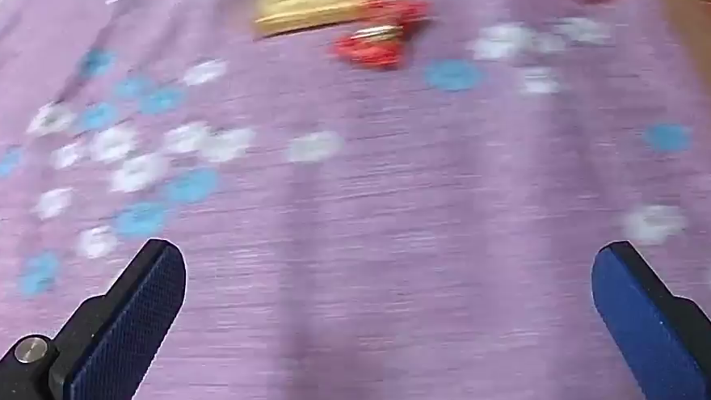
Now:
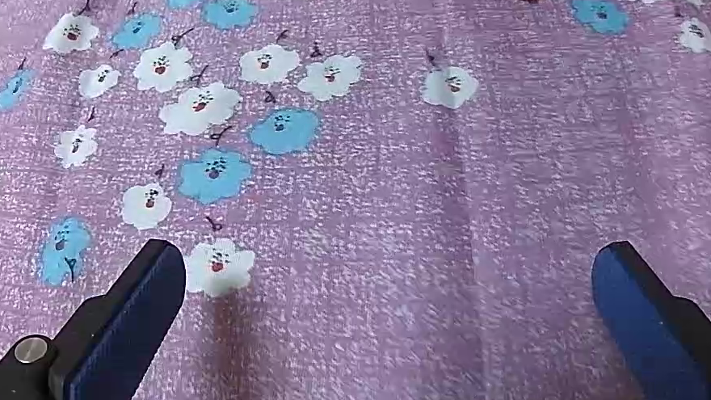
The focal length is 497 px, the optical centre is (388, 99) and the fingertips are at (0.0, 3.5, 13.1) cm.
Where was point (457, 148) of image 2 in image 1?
[312, 193]
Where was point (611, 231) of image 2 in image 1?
[435, 253]
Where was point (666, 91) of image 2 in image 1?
[501, 134]
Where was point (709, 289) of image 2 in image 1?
[519, 302]
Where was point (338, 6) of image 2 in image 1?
[239, 90]
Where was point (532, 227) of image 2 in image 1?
[365, 250]
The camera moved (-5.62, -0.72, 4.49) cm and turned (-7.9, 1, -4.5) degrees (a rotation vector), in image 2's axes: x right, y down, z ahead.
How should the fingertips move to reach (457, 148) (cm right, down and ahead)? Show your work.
In image 1: (312, 193)
Lens distortion: small
With the camera's turn undone = (312, 193) rotated by (7.9, -1, 4.5) degrees = (300, 117)
Parallax in x = 300 - 457 = -157 px
Pixels from centre = 300 - 388 = -88 px
Depth = (focal length · move right - pixels from centre · move ahead) / parallax = (497 · (-5.62) - (-88) · 4.49) / (-157) = (-2793.14 - (-395.12)) / (-157) = -2398.02 / (-157) = 15.3 cm
Right of the camera = (x - centre x) · depth / focal length = (457 - 388) · 15.3 / 497 = 2.1 cm
Down from the camera = (y - centre y) · depth / focal length = (148 - 99) · 15.3 / 497 = 1.5 cm
Offset = (right, down, depth) - fingertips = (2.1, 1.5, 15.3) - (0.0, 3.5, 13.1) = (2.1, -2.0, 2.2) cm
Would the fingertips close on that exact spot? no
